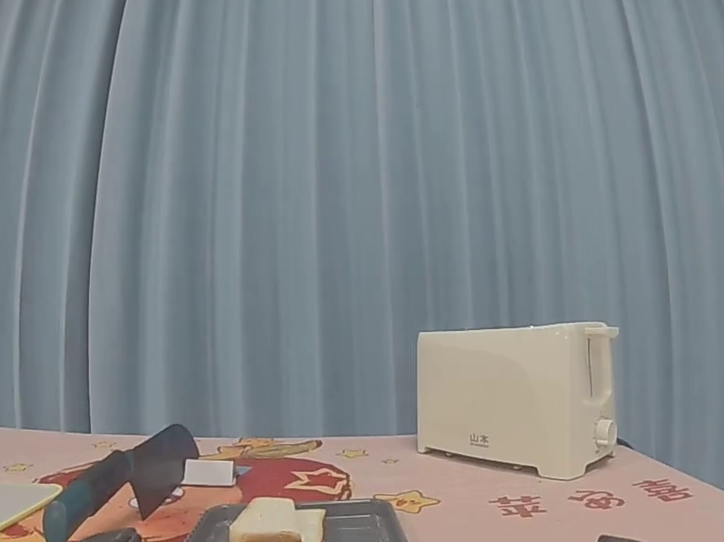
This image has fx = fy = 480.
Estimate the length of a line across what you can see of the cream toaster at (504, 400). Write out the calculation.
Physical size ~ 23.3 cm
Opposite edges: (418, 400), (612, 400)
Size in pixels = 612 - 418 = 194 px
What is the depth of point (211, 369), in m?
1.250
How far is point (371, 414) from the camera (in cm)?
119.1
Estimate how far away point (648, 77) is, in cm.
122.8
